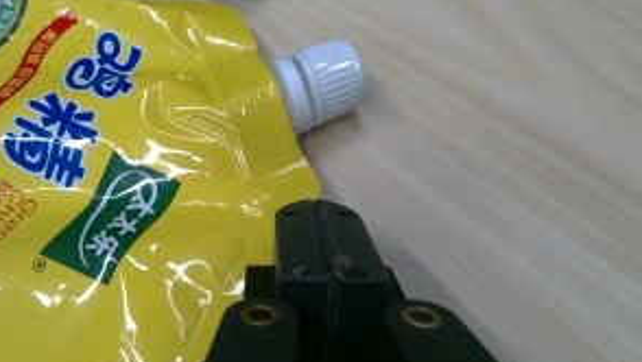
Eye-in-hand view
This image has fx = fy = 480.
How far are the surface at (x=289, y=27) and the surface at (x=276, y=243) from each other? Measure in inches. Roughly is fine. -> About 4in.
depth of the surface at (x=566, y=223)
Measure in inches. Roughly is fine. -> About 5in.
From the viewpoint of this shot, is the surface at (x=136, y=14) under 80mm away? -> No.
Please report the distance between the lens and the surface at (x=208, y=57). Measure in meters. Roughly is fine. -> About 0.12m.
